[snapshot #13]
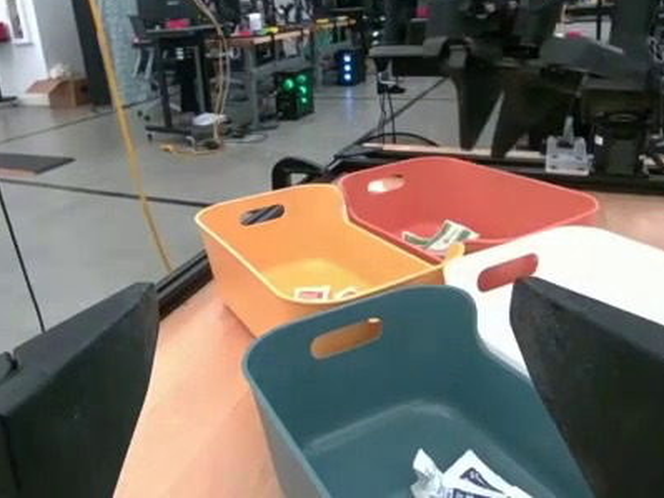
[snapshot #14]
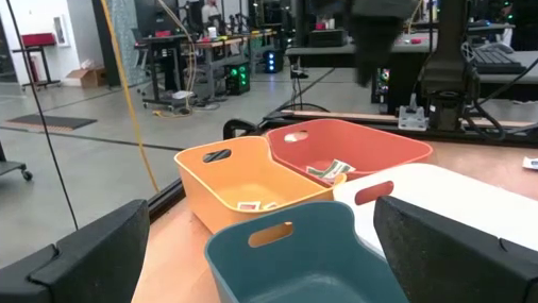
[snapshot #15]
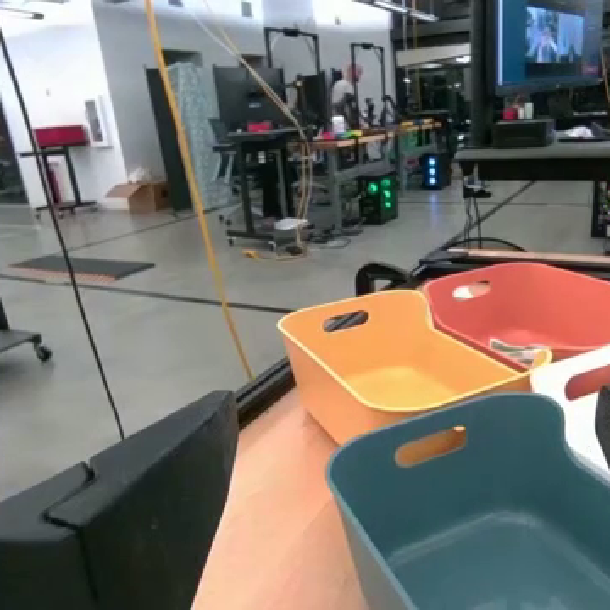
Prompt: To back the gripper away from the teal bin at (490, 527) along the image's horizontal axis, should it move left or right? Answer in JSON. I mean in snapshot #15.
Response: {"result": "left"}

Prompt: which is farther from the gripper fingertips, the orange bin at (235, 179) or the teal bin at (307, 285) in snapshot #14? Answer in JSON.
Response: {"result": "orange bin"}

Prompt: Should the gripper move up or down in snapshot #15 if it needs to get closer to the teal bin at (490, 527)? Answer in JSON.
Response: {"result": "down"}

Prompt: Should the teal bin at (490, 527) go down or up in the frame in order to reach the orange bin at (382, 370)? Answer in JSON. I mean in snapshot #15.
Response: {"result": "up"}

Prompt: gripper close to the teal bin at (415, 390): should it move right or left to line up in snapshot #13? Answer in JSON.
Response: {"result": "right"}

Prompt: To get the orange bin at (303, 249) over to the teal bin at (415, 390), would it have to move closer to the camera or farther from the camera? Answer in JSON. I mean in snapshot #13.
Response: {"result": "closer"}

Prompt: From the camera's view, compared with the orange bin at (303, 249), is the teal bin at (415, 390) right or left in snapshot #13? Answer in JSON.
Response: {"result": "right"}

